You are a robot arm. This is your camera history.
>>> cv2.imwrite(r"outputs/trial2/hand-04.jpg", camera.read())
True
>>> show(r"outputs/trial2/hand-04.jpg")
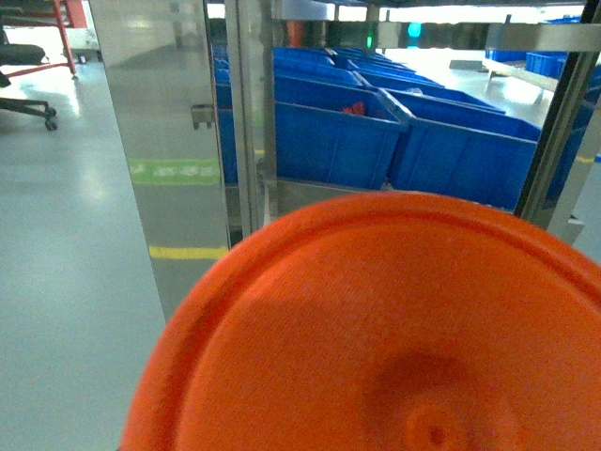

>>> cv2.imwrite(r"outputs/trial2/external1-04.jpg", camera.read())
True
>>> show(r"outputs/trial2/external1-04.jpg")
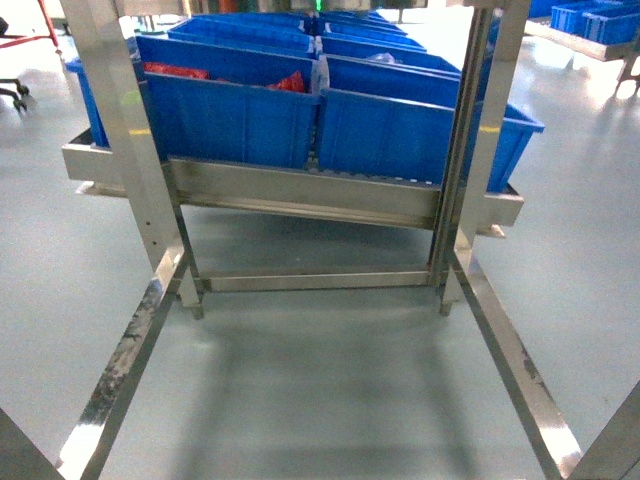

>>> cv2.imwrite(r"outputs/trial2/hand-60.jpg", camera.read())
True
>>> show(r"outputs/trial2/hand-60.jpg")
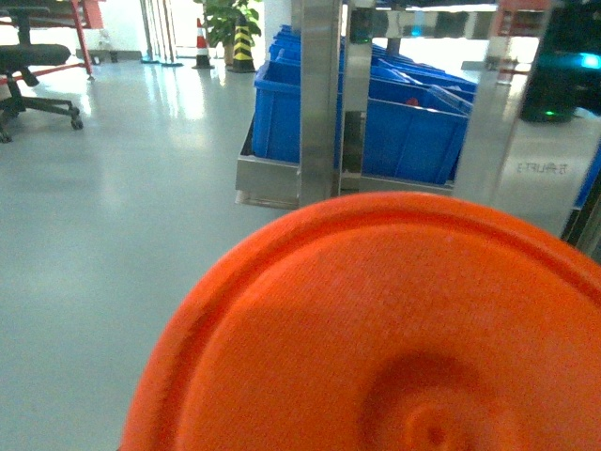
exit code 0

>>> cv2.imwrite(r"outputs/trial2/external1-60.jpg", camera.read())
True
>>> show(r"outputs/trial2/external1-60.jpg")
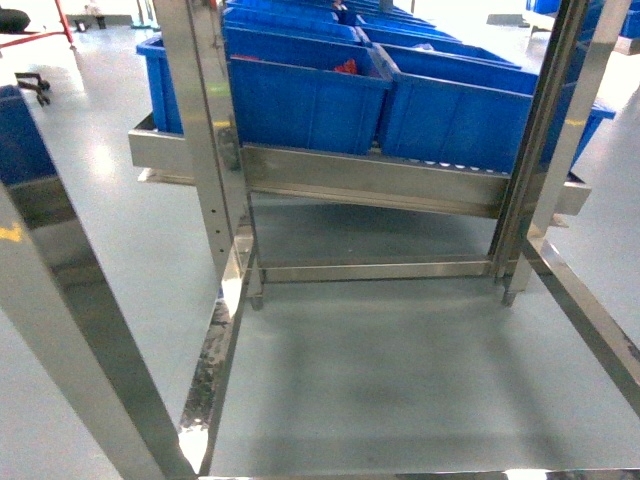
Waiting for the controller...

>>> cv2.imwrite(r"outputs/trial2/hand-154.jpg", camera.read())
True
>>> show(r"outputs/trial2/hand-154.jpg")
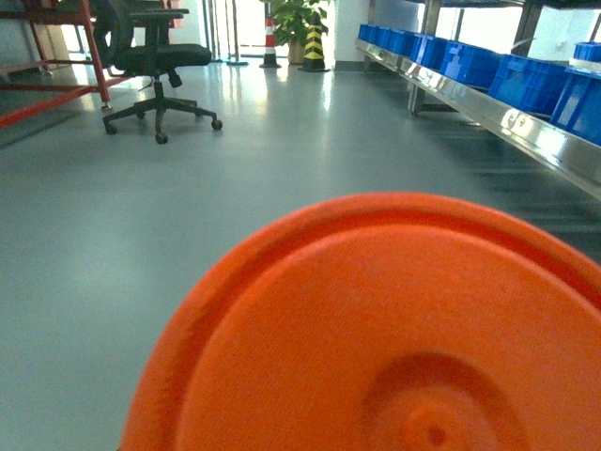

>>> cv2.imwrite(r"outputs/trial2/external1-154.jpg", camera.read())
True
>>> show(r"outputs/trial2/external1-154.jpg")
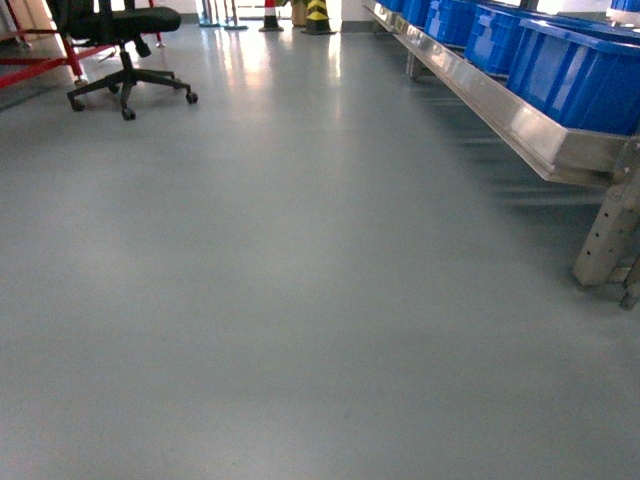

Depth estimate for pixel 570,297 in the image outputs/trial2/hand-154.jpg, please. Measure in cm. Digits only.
10
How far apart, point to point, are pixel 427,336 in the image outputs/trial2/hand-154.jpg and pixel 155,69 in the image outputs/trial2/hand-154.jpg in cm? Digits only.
218
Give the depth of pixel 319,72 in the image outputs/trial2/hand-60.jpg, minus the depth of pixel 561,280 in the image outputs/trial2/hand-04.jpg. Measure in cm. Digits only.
56
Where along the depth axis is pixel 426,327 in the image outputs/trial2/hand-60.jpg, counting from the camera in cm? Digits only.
8
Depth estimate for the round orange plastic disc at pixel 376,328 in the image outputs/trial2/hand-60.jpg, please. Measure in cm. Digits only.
8
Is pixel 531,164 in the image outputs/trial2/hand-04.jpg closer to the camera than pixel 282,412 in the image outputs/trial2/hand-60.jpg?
Nope.
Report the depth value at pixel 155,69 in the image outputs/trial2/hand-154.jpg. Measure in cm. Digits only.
193
